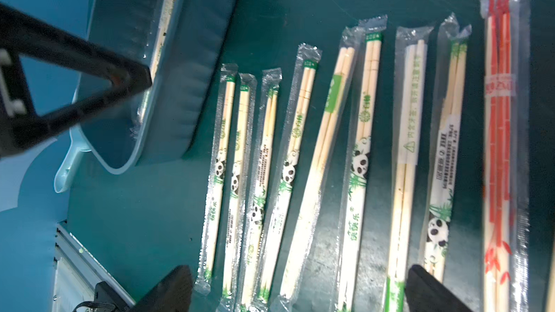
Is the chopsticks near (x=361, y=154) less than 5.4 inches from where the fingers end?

Yes

